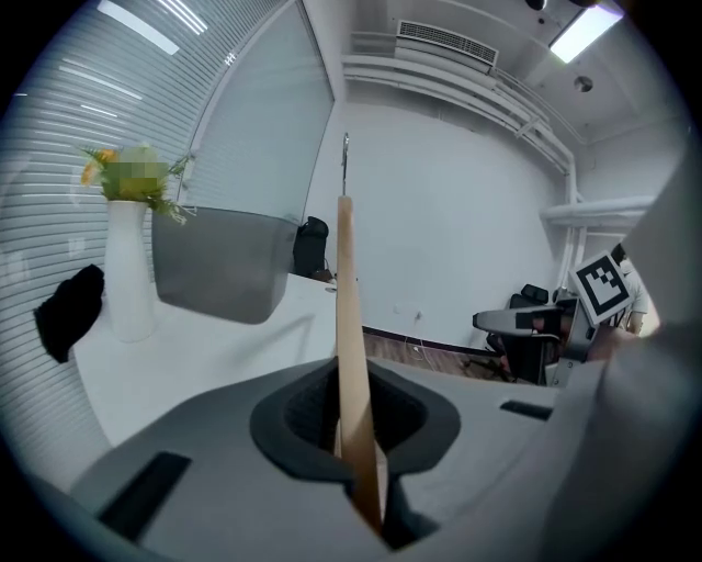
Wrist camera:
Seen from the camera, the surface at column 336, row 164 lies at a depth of 57.9 inches.
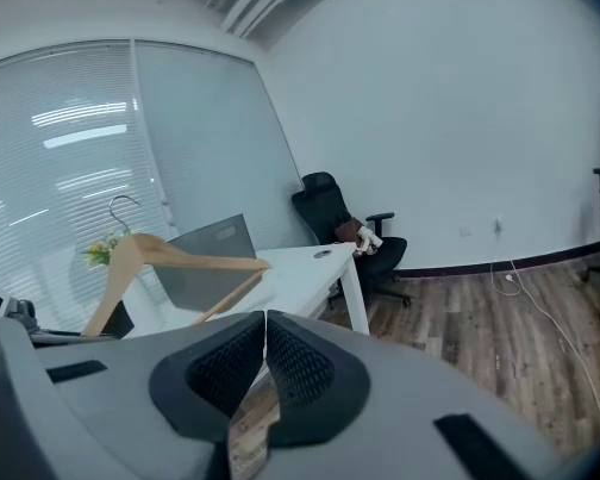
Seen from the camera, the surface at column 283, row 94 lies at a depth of 54.1 inches.
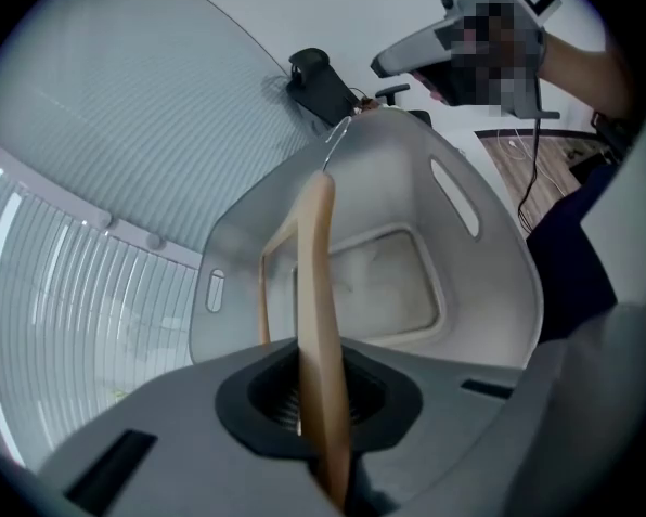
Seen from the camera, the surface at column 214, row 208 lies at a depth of 14.0 inches.
